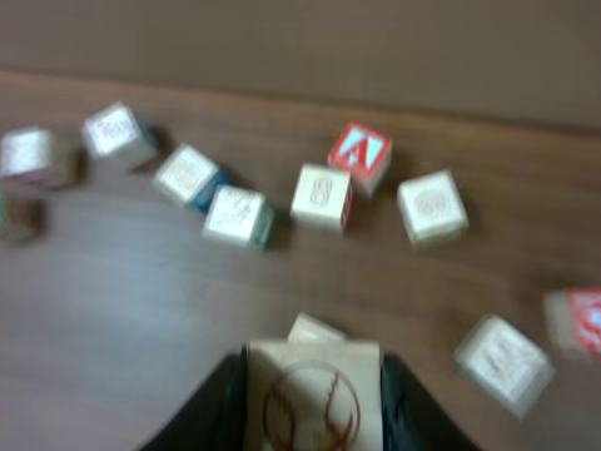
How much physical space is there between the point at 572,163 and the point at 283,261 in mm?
195

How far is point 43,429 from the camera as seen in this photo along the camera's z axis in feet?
0.876

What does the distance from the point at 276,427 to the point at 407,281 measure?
0.179 meters

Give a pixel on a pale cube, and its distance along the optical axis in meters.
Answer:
(313, 388), 0.085 meters

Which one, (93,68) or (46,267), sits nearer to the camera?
(46,267)

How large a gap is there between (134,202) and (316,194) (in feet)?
0.463

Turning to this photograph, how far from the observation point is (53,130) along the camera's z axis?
32.9 cm

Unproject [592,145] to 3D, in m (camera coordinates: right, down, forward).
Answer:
(0.187, -0.051, 0.250)

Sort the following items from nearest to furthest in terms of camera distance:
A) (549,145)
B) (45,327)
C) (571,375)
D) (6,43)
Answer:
(571,375), (549,145), (45,327), (6,43)

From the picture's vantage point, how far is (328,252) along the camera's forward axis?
10.33 inches

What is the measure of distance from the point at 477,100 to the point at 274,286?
17.5cm

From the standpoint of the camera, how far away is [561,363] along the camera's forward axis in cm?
22.2

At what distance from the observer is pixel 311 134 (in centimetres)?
28.6

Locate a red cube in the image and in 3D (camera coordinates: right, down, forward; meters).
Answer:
(597,318), at (0.150, 0.047, 0.198)

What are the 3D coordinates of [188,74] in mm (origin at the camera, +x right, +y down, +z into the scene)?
(-82, -110, 299)

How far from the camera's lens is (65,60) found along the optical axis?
1.053ft

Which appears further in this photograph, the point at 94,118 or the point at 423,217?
the point at 94,118

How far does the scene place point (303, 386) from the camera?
86 mm

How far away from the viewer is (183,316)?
10.60 inches
